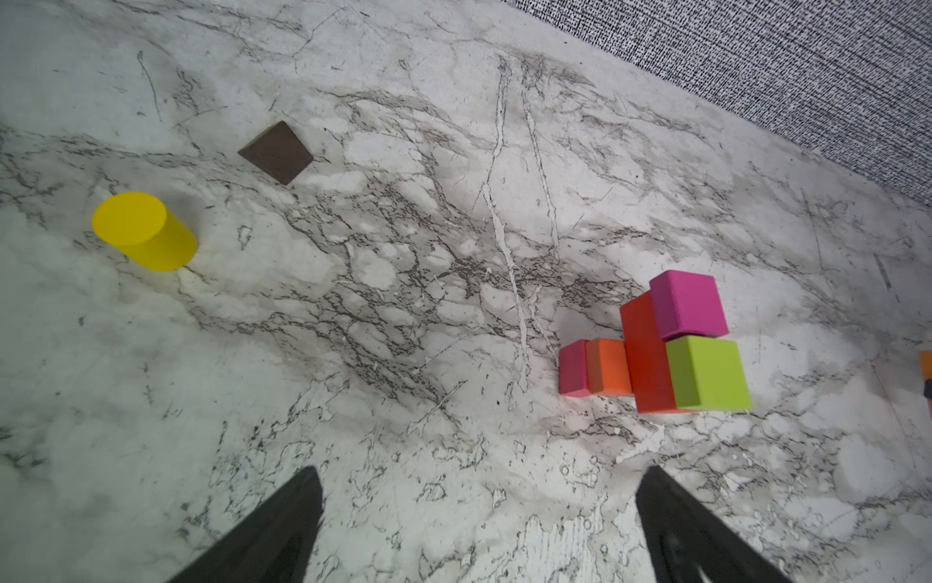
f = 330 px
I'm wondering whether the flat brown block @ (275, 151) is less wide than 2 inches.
Yep
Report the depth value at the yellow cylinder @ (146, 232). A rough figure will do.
7 inches
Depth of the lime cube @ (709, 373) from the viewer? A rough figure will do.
6 inches
